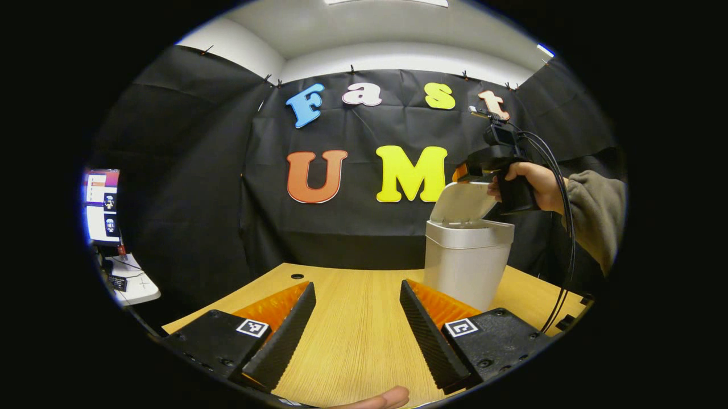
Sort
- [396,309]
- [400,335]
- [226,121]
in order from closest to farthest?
[400,335]
[396,309]
[226,121]

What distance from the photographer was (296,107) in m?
0.812

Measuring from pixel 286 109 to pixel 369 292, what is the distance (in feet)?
3.491

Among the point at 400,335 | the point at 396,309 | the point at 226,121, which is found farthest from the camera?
the point at 226,121

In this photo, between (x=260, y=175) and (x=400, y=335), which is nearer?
(x=400, y=335)

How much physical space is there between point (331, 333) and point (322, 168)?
27.66 inches

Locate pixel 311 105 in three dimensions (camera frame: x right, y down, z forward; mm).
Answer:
(-273, -633, 813)

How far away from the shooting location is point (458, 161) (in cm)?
78.4

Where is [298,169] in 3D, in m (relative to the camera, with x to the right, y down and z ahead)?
(-0.285, -0.201, 0.773)

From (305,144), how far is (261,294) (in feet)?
2.410

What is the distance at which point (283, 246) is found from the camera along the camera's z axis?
747mm

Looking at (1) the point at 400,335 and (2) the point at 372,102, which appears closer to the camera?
(1) the point at 400,335

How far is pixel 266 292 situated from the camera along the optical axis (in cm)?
43.2

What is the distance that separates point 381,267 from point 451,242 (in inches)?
18.15

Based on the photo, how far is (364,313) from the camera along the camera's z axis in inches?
15.00

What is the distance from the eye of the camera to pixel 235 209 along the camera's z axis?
716 millimetres

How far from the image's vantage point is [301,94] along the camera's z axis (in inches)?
32.25

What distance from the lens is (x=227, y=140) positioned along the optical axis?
65.7 cm

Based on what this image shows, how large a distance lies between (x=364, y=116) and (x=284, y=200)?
597 millimetres

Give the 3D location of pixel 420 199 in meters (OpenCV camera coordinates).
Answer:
(0.255, -0.047, 0.766)

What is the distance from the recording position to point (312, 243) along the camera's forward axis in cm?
73.8

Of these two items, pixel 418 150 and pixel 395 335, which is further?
pixel 418 150

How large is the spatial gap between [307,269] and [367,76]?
121.8 cm
